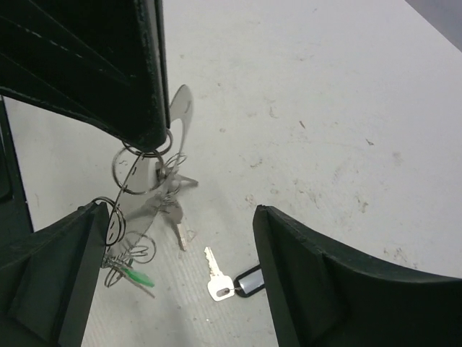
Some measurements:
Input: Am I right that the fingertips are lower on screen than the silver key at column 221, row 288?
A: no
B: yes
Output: A
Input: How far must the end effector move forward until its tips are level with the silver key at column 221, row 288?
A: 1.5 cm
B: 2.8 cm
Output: B
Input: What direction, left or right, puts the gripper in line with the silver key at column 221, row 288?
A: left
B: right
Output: B
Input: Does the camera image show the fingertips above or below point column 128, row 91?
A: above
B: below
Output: B
